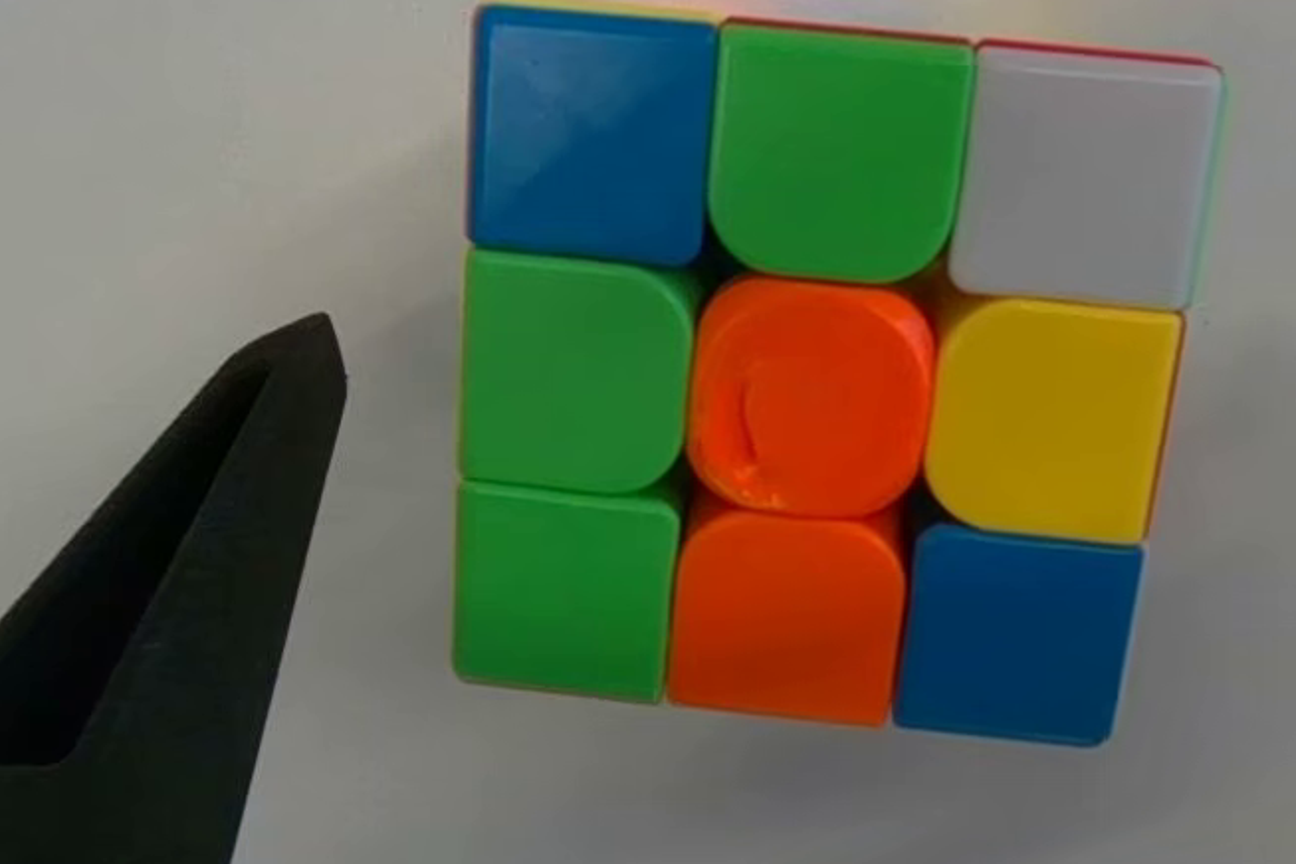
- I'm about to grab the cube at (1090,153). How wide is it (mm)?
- 18 millimetres
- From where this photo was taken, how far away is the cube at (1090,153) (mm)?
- 94 millimetres
